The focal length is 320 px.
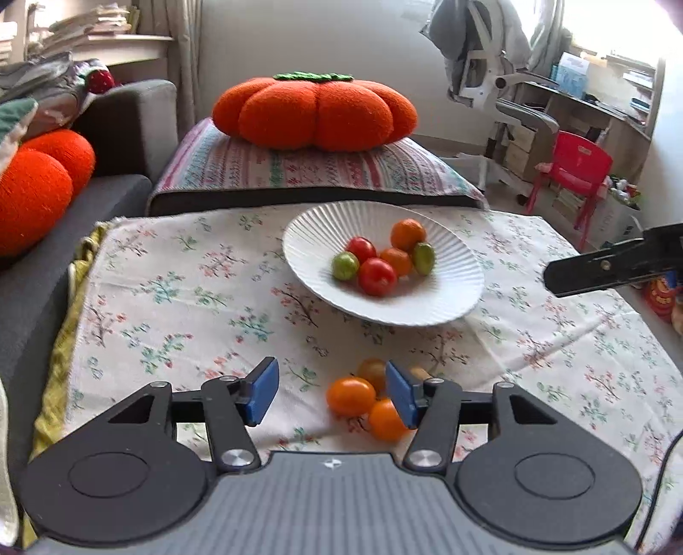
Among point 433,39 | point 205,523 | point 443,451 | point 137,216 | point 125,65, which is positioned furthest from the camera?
point 125,65

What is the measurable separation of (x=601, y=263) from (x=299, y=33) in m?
2.06

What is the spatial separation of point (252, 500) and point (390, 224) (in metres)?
0.38

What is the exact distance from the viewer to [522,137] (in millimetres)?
1729

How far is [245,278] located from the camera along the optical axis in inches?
13.02

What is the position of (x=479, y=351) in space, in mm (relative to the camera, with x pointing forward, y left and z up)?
(282, -143, -58)

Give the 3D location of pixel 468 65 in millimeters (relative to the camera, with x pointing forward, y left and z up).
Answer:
(1120, -647, 1073)

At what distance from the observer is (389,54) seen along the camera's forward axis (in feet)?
5.24

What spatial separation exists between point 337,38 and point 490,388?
2060 mm

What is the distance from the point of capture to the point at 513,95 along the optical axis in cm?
170.2

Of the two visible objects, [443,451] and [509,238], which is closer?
[443,451]

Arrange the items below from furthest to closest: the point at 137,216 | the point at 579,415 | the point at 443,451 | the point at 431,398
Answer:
the point at 137,216 → the point at 579,415 → the point at 431,398 → the point at 443,451

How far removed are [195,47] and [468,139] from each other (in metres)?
2.00

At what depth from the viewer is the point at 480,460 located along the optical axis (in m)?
0.06

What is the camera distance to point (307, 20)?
1.38m

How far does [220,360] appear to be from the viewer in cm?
25.2

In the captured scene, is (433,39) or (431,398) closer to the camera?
(431,398)

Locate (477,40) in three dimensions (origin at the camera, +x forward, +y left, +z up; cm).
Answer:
(98.6, -66.2, 114.2)

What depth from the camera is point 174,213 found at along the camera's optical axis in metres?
0.40

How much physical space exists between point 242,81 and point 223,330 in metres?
1.93

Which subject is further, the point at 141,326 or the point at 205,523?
the point at 141,326

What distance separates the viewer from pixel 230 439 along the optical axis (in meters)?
0.07

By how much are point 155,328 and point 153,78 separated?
1.92 m
